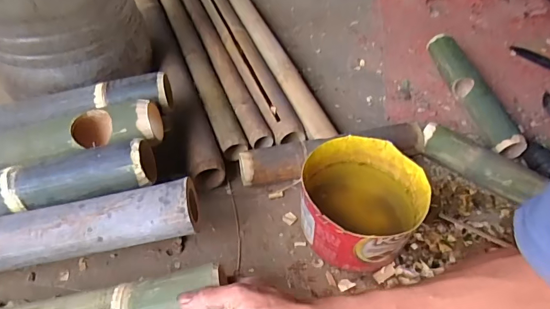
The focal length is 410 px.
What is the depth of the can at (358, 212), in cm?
53.7
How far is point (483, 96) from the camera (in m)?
0.667
